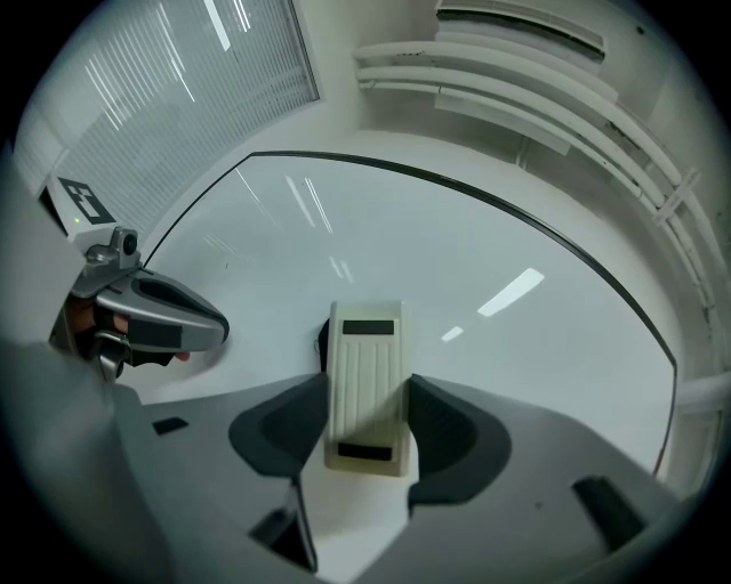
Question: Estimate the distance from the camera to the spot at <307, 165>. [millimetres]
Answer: 261

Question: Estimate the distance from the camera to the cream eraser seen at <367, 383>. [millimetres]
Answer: 90

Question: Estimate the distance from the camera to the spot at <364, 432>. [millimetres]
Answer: 80

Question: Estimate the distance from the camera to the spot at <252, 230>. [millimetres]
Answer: 211

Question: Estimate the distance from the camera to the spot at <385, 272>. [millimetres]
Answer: 153

